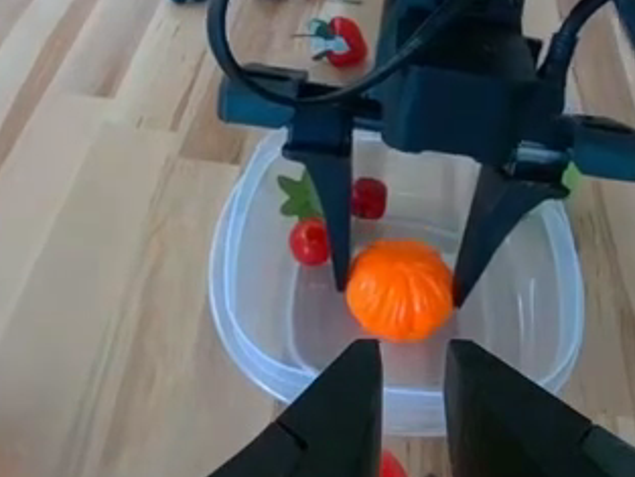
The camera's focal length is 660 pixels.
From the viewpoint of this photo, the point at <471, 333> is 33cm away.
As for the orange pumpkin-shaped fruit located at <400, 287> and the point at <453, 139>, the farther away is the orange pumpkin-shaped fruit located at <400, 287>.
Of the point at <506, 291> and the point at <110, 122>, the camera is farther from the point at <110, 122>.
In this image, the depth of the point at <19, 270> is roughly 34cm.
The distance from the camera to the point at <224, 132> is 42cm.
